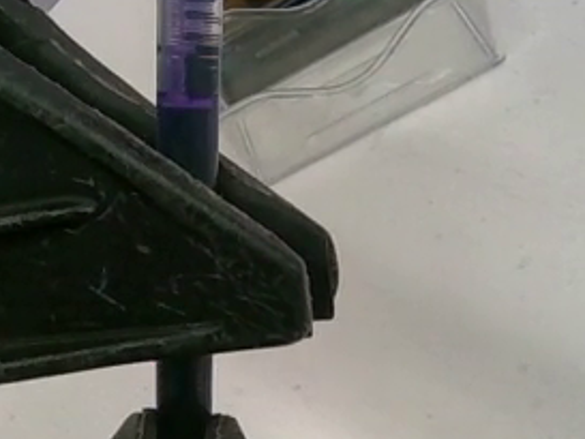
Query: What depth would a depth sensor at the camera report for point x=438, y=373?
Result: I'd say 376 millimetres.
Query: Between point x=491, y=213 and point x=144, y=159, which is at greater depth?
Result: Point x=491, y=213, it's more distant.
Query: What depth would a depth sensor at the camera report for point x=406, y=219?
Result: Maybe 436 millimetres.
